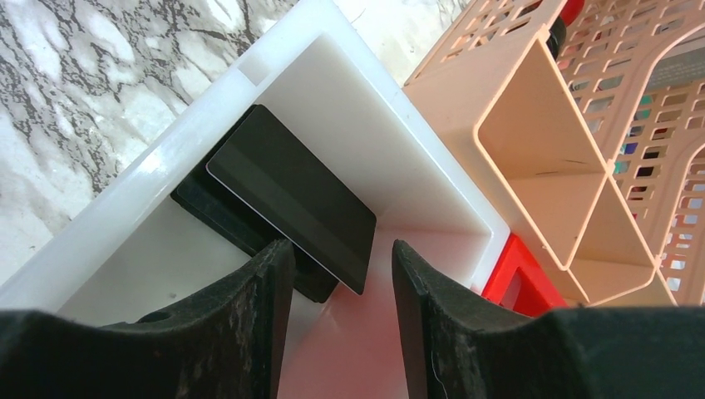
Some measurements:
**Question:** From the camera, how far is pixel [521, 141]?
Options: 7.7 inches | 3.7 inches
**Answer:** 7.7 inches

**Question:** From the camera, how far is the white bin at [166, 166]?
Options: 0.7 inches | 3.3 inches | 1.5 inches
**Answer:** 3.3 inches

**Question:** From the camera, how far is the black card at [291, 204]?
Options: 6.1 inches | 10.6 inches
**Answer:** 6.1 inches

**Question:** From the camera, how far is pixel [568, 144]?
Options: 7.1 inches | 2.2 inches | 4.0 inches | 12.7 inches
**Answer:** 7.1 inches

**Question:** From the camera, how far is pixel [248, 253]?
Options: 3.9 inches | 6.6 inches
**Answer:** 6.6 inches

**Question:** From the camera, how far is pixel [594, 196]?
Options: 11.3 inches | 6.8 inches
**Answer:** 6.8 inches

